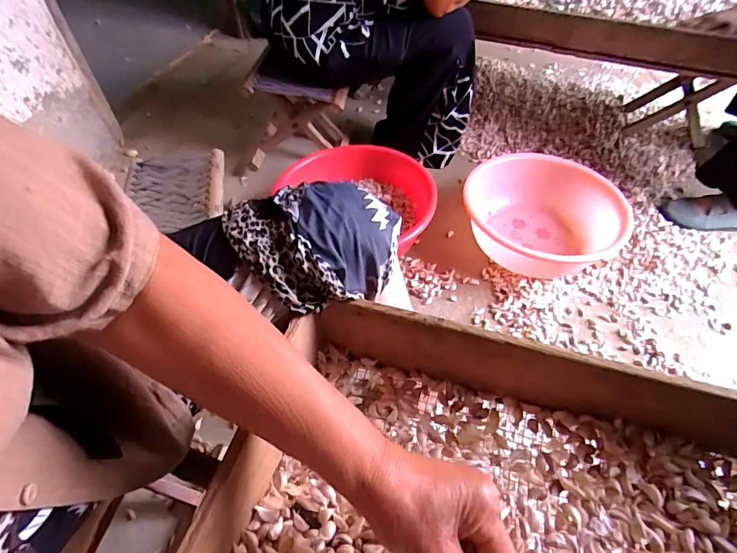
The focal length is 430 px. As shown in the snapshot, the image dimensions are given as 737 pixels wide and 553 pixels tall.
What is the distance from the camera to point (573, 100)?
140.8 centimetres

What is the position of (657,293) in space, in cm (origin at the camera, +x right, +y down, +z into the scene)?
(63.9, 3.7, 95.5)

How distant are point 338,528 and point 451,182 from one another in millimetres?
1027

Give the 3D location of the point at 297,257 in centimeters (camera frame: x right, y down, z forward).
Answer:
(-6.5, -1.7, 39.2)

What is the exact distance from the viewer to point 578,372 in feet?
1.29

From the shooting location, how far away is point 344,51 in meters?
1.01

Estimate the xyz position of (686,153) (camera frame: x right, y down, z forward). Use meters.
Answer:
(0.920, -0.355, 1.250)

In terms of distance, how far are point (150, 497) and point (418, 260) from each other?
0.69 m

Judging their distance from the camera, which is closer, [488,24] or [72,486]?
[72,486]

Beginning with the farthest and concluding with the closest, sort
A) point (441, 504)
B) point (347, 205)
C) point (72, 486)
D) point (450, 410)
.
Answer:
point (450, 410)
point (347, 205)
point (72, 486)
point (441, 504)

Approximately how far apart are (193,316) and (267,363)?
57 millimetres

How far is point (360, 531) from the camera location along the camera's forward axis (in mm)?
393

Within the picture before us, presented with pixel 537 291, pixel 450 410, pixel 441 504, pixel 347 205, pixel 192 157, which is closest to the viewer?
pixel 441 504

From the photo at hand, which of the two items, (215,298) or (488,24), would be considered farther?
(488,24)

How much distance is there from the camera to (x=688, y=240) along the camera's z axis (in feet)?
3.42

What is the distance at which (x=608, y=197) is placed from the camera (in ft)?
3.28

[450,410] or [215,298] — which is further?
[450,410]

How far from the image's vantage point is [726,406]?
363 millimetres

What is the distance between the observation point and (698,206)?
107.3cm

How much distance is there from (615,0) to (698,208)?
594 mm

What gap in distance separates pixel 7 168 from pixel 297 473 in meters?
0.34

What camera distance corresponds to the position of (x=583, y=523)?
38.9cm

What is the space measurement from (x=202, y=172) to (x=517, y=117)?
962 mm
